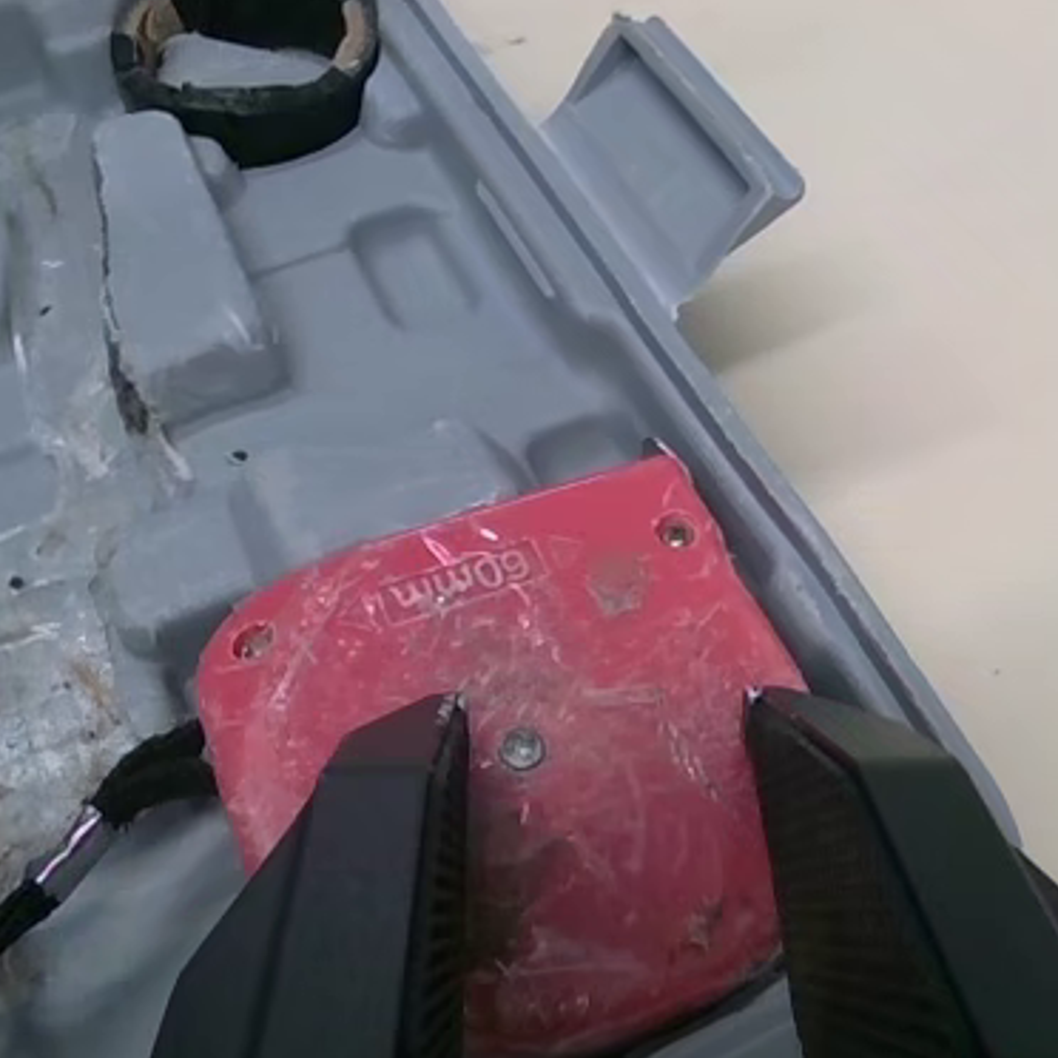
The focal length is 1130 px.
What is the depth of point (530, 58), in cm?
20.6
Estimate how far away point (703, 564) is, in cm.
11.8
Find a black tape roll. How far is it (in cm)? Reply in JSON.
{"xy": [243, 38], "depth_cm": 19.7}
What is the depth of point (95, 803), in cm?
11.3
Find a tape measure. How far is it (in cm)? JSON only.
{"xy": [521, 766], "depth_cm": 10.5}
